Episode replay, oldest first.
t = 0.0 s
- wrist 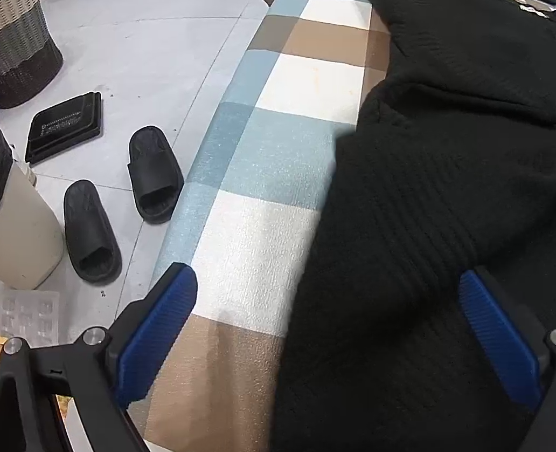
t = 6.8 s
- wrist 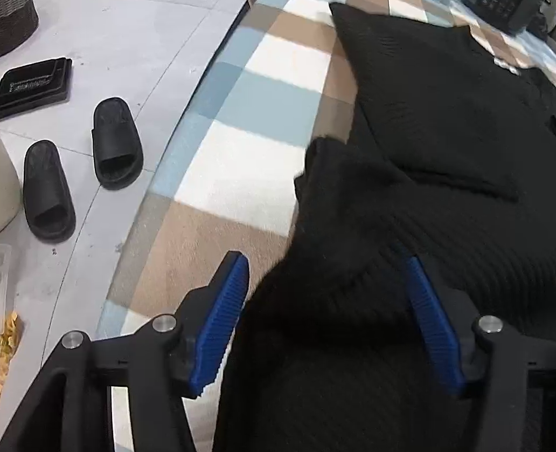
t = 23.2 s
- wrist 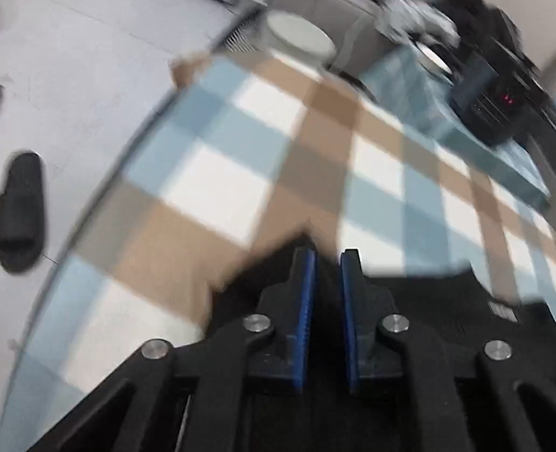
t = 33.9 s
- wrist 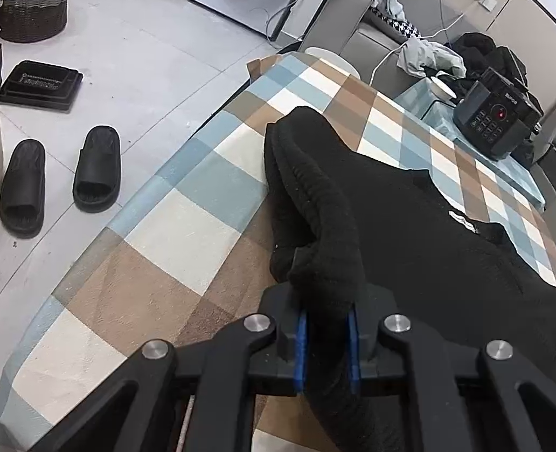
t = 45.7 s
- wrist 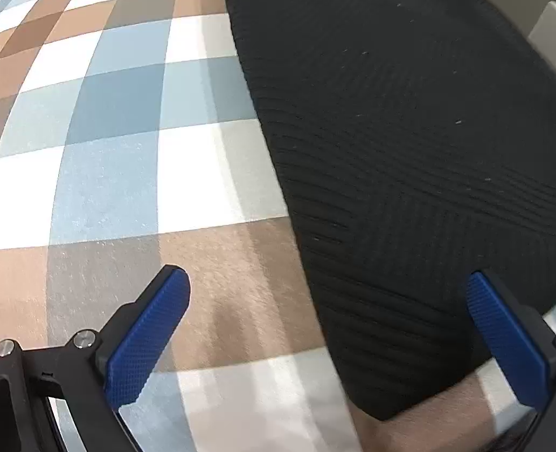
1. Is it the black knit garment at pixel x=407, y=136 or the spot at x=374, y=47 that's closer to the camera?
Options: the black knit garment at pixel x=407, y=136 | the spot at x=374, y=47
the black knit garment at pixel x=407, y=136
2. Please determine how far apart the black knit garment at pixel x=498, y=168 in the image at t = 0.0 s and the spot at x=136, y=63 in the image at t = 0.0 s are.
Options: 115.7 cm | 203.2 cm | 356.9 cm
115.7 cm
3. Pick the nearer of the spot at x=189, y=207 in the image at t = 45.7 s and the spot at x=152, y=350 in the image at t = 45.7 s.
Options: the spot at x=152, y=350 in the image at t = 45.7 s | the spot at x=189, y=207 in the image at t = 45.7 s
the spot at x=152, y=350 in the image at t = 45.7 s
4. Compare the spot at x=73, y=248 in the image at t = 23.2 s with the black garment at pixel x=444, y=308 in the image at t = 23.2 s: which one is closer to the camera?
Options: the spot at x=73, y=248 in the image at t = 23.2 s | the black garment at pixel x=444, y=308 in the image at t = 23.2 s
the spot at x=73, y=248 in the image at t = 23.2 s
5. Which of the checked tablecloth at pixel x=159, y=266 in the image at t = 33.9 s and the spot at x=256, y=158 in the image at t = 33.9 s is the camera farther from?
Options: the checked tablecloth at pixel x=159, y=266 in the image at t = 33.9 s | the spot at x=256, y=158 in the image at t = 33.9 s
the spot at x=256, y=158 in the image at t = 33.9 s
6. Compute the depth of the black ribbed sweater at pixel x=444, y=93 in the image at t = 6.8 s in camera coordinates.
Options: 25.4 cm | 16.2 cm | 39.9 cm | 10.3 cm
25.4 cm
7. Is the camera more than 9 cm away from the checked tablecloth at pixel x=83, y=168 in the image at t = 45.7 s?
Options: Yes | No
Yes
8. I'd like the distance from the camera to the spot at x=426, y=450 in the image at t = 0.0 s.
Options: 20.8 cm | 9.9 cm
9.9 cm
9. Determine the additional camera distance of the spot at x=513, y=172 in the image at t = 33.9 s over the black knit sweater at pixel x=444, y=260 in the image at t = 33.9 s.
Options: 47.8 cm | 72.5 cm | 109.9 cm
72.5 cm
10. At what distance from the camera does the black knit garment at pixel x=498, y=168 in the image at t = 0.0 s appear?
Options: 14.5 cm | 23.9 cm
14.5 cm
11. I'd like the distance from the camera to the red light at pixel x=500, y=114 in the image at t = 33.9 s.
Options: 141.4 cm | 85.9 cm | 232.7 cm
85.9 cm
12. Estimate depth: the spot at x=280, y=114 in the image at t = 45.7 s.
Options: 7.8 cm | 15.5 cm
15.5 cm
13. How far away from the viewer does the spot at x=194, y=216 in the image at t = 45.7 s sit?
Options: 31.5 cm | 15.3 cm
15.3 cm
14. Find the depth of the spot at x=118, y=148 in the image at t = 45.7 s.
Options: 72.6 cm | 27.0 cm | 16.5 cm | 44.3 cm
16.5 cm
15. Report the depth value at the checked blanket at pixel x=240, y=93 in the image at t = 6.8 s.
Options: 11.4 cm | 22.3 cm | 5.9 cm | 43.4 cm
22.3 cm
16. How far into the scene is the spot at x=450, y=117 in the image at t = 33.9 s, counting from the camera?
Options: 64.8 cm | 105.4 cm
105.4 cm
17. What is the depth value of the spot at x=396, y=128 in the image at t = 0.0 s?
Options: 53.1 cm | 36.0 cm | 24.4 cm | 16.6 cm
16.6 cm
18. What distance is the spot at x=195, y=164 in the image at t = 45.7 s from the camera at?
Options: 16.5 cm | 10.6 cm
16.5 cm
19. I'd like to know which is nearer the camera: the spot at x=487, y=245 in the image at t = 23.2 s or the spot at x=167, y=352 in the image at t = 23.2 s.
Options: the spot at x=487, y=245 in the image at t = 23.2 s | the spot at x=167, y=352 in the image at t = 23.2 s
the spot at x=167, y=352 in the image at t = 23.2 s
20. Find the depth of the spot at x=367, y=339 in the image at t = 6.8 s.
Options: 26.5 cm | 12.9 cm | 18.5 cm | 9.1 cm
12.9 cm
